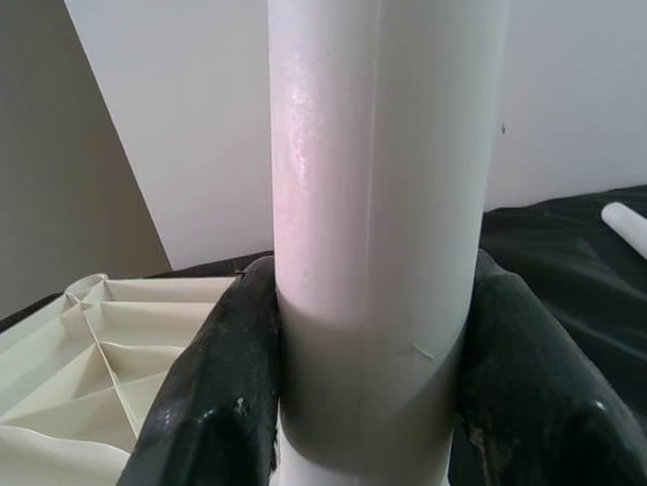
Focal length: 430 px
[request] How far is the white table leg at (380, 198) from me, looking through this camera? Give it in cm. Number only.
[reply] 6.0
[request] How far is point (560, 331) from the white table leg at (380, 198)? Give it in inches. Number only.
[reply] 1.3
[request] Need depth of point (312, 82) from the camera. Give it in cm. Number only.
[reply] 6.0
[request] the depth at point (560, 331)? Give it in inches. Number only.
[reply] 2.4
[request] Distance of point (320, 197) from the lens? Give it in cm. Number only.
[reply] 6.3
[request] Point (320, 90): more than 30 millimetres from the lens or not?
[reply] yep
